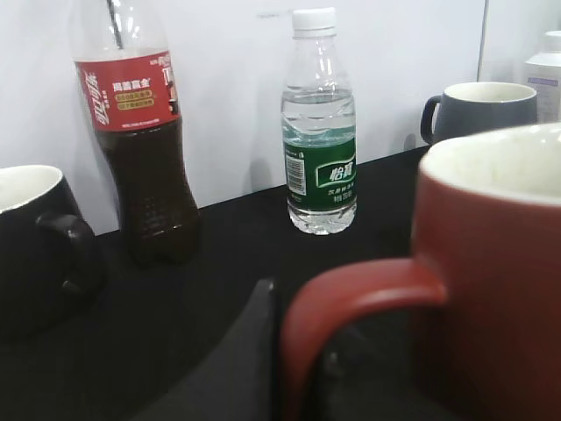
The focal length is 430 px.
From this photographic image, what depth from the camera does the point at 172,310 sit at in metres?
0.283

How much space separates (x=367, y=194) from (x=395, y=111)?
0.414ft

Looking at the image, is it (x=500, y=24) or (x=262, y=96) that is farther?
(x=500, y=24)

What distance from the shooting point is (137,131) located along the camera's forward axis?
0.284 meters

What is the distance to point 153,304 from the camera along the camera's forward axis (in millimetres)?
290

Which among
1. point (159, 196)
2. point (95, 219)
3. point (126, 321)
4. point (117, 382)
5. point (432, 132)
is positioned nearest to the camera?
point (117, 382)

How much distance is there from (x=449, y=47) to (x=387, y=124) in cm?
11.2

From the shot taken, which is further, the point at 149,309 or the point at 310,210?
the point at 310,210

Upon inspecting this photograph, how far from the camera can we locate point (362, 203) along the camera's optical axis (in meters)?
0.396

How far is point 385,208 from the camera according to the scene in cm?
38.6

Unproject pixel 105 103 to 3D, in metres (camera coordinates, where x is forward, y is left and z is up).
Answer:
(0.275, 0.111, 0.058)

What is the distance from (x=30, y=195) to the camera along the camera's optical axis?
0.305 m

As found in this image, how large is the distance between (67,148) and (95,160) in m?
0.022

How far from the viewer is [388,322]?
258mm

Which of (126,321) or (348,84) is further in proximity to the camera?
(348,84)

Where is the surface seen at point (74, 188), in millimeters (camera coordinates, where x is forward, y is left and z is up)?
(365, 174, 6)

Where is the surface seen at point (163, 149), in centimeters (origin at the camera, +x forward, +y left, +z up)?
(29.9, 8.1, 3.2)

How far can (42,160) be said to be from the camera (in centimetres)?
34.9

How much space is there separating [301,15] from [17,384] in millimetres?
286

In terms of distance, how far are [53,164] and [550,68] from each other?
19.28 inches

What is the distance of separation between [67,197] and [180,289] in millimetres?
96

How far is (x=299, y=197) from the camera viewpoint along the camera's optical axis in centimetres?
34.5

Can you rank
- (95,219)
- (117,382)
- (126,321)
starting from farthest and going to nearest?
(95,219)
(126,321)
(117,382)
